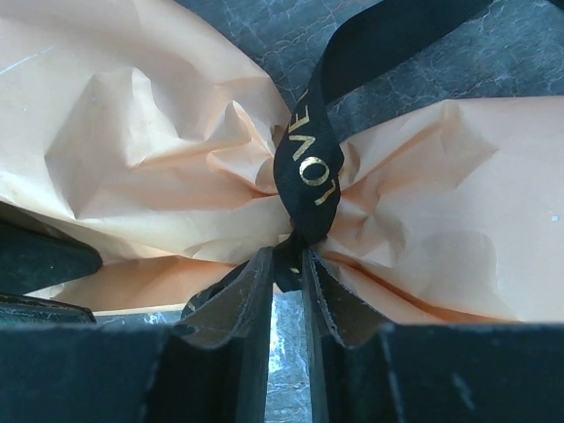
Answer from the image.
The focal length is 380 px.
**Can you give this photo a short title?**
Ribbon tied around peach wrapping

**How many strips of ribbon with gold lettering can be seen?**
There is one ribbon with gold lettering.

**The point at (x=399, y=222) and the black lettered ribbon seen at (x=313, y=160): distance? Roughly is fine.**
I get 5cm.

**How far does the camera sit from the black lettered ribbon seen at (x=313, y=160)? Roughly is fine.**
I'd estimate 13cm.

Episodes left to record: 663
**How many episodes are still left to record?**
There are 663 episodes left to record.

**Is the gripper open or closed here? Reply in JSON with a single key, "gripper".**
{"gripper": "open"}

